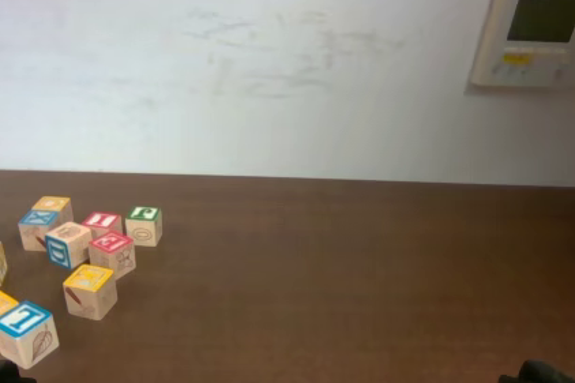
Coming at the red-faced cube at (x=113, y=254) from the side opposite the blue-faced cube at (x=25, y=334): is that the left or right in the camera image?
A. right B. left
A
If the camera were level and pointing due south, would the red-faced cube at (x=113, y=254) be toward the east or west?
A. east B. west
A
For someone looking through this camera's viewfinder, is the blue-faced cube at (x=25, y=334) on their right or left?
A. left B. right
A
